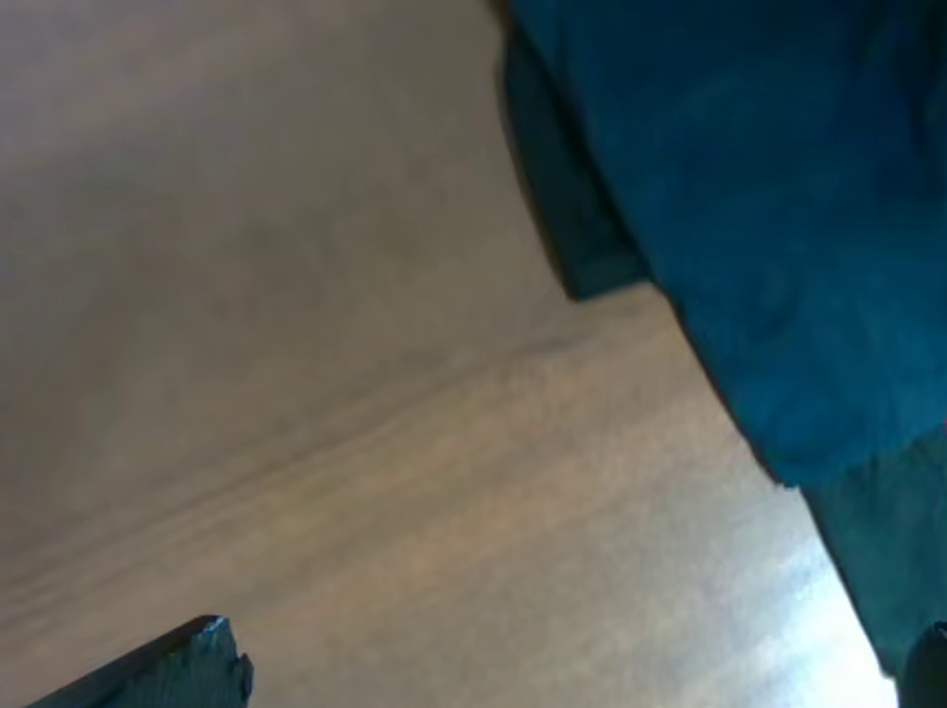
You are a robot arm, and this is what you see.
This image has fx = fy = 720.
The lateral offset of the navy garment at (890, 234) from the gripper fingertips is 20.0 cm to the right.
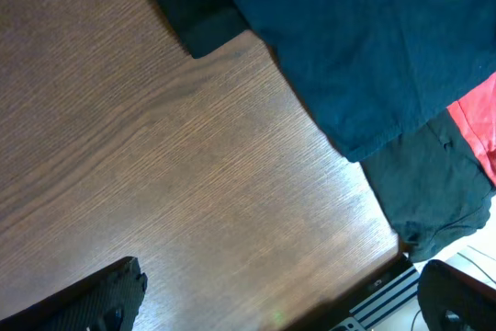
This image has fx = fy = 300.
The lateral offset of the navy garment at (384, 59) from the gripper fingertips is 9.0 cm to the right.
